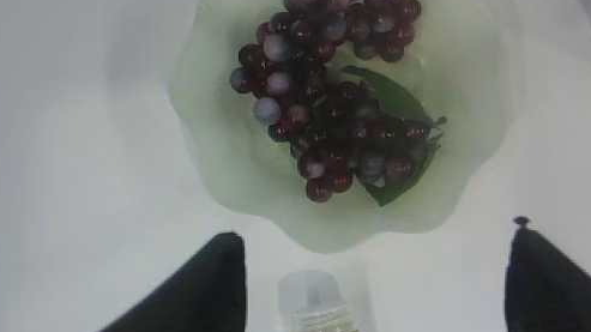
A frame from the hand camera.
the plate @ (474, 30) separation from fingertips	31.2 cm
